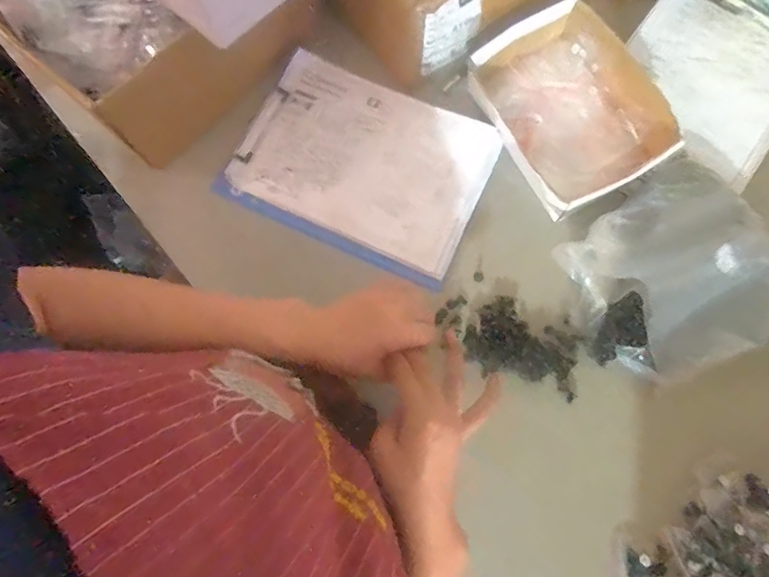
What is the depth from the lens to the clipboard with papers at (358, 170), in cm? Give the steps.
Edge pixels: (254, 118), (472, 214)
Actual size across the line of sight ≈ 30.0 cm
Size in the image = √((472 - 254)² + (214 - 118)²) = 238 px
Focal length ≈ 450 px
Distance from the camera = focal length × actual size / size in the image = 450 × 30.0 / 238 = 56.7 cm
